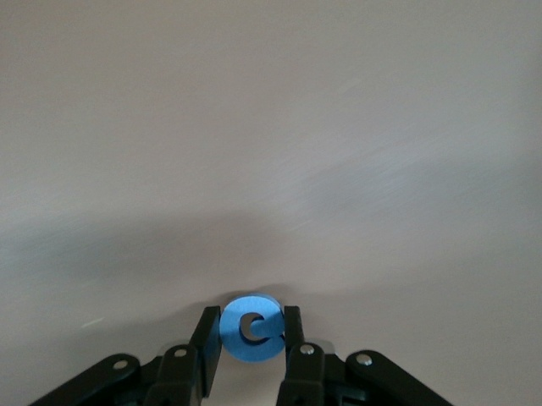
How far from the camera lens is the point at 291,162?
177mm

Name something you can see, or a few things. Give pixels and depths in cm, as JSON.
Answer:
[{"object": "round blue letter", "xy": [251, 328], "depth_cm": 16.3}]

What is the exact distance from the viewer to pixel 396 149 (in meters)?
0.180

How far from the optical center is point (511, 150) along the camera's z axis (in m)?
0.184

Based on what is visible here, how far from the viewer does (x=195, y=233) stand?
0.565 ft

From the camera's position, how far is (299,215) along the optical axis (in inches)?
6.92

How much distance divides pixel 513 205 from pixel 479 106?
60 mm

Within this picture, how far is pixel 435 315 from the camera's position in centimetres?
17.8

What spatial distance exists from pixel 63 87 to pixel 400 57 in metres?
0.184

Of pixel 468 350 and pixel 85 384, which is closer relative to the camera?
pixel 85 384

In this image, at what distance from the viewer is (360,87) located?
180 millimetres

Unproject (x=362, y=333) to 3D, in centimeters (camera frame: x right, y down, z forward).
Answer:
(4.8, 7.0, 17.6)

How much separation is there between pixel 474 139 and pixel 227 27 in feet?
0.496

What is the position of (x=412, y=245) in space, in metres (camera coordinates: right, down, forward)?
(0.077, 0.023, 0.179)

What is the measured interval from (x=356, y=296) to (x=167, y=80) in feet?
0.505

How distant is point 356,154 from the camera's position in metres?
0.179

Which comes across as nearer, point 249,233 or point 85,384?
point 85,384
